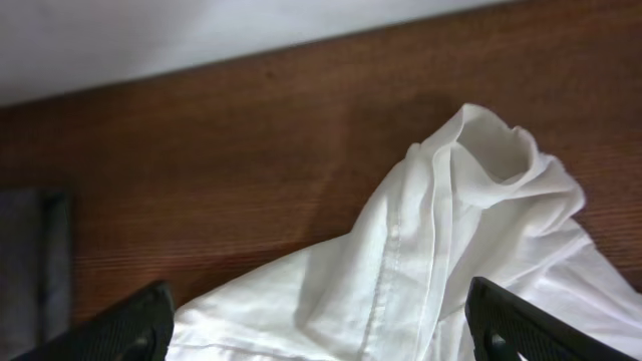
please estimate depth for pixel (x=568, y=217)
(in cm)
Approximately 15.5 cm.

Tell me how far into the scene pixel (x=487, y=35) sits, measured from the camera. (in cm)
Approximately 18.0 cm.

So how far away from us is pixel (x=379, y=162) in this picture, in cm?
Approximately 18.1 cm.

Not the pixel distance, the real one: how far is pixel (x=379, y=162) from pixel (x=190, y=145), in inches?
Approximately 4.6 in.

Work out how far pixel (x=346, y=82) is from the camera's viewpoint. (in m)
Approximately 0.190 m.

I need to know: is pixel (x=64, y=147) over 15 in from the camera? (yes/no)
No.

